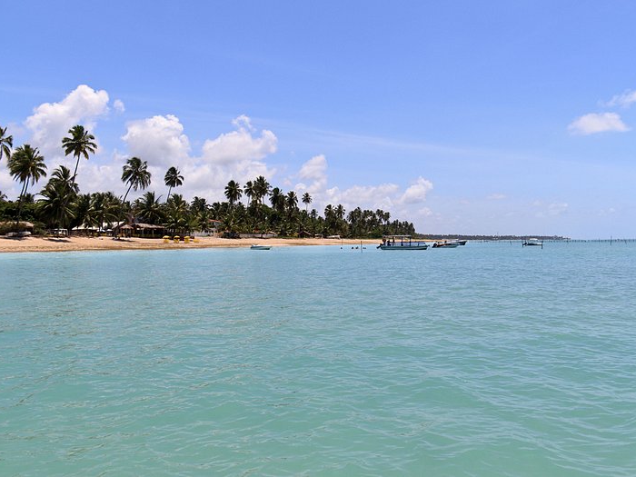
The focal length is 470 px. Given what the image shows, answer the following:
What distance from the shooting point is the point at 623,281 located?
3564 cm

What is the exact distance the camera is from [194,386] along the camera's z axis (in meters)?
9.78

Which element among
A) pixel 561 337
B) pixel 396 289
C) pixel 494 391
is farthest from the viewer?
pixel 396 289

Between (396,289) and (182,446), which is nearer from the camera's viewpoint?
(182,446)

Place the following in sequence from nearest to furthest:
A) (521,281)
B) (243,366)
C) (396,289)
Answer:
(243,366) < (396,289) < (521,281)

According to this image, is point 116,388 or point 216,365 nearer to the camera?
point 116,388

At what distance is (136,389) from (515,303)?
752 inches

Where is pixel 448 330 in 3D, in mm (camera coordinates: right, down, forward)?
(4428, 3122, 15803)

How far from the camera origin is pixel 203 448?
690 centimetres

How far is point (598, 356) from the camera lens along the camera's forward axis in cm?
1234

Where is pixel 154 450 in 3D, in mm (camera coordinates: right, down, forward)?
(-2391, 3107, 6832)

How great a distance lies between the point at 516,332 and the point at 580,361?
3541mm

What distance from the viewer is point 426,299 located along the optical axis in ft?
78.9

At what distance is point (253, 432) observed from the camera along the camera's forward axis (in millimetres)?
7493

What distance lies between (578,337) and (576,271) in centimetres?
3666

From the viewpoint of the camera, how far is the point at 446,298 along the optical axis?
2449 cm

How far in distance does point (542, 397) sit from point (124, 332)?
12.4 m

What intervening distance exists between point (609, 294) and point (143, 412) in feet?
88.5

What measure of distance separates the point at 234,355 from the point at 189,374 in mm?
1860

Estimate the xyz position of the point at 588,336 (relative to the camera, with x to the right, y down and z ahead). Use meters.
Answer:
(8.70, 3.16, 14.97)

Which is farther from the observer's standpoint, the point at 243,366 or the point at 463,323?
the point at 463,323

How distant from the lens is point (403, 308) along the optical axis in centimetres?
2077

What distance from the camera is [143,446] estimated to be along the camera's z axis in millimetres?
6945
